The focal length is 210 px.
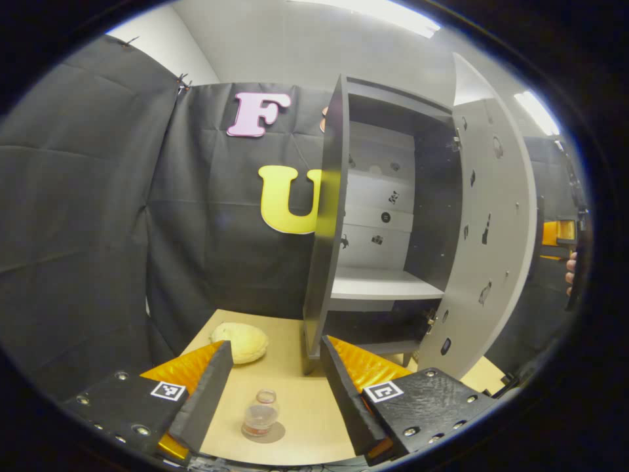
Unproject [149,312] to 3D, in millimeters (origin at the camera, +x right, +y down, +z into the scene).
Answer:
(-792, 436, 727)

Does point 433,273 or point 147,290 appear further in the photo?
point 147,290

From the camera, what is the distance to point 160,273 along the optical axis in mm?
738

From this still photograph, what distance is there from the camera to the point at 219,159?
0.79 metres

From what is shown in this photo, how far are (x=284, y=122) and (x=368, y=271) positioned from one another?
2.695ft

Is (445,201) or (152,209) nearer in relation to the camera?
(445,201)

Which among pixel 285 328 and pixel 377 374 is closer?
pixel 377 374

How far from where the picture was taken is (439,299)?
20.25 inches

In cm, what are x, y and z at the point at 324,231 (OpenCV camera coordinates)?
(2.8, -1.4, 59.6)

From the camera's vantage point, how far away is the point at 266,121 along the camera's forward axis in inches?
32.50

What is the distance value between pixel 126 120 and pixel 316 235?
94.6cm

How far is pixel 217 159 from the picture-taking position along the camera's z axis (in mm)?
786

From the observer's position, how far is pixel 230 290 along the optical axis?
2.737ft

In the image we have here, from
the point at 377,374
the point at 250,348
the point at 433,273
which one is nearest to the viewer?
the point at 377,374

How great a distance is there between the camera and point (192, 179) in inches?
30.25

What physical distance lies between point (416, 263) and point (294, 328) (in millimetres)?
573

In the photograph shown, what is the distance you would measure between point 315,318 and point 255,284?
0.43 metres

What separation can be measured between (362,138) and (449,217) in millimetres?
452

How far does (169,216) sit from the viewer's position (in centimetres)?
74.7

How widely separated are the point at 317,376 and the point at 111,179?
1.07 meters

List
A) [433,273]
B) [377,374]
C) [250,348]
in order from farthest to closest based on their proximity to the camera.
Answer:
1. [433,273]
2. [250,348]
3. [377,374]

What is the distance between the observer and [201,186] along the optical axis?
78.7cm

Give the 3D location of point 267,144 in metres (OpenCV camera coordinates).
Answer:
(-0.192, -0.466, 0.835)
